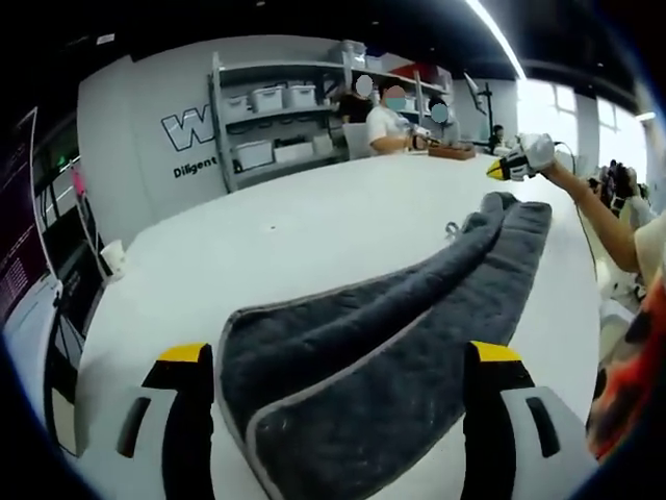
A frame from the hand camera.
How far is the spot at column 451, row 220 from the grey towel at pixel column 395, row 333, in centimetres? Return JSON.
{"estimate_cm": 30.6}
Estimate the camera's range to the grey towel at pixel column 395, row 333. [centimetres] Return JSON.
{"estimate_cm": 18.9}
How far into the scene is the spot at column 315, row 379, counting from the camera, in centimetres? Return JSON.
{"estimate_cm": 15.5}
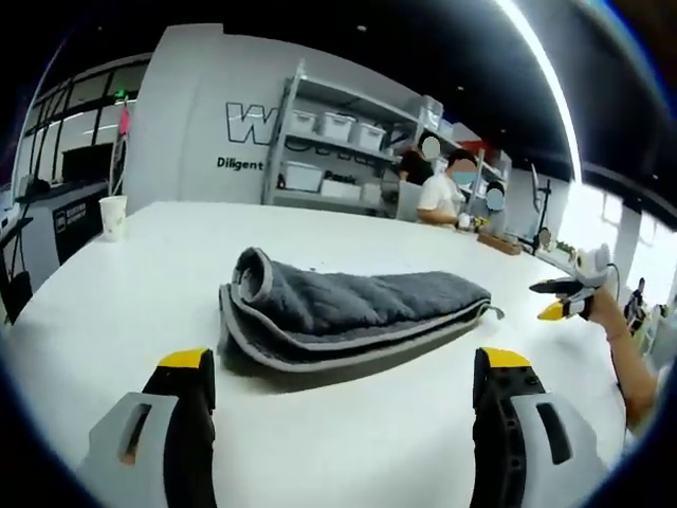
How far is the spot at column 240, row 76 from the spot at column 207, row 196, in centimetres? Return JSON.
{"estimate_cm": 141.2}
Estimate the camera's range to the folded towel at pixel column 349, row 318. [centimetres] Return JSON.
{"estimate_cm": 19.8}
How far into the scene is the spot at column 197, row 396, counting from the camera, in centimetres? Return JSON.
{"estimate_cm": 6.4}
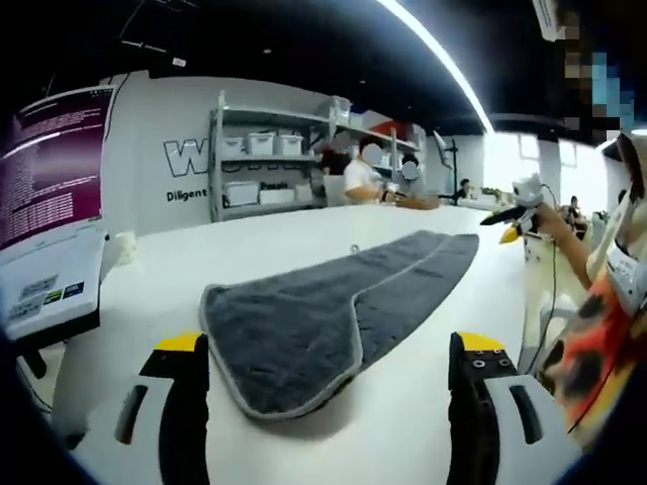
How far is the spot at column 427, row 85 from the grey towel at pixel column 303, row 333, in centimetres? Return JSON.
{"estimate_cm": 420.1}
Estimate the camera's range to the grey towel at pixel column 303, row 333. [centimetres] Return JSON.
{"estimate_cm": 22.2}
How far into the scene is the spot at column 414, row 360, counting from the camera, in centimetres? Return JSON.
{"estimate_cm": 17.9}
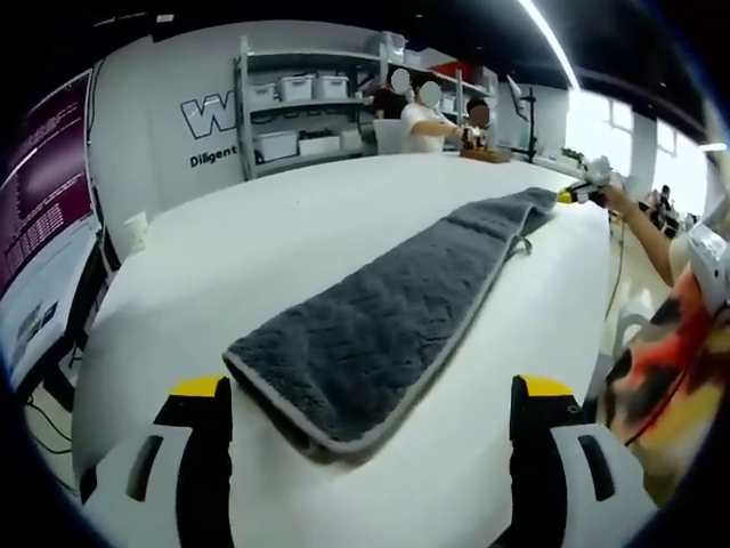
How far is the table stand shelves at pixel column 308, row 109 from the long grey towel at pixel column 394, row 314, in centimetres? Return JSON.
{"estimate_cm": 298.1}
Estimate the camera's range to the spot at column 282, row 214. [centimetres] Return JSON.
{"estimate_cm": 46.9}
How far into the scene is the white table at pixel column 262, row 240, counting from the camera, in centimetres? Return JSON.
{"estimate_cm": 36.7}
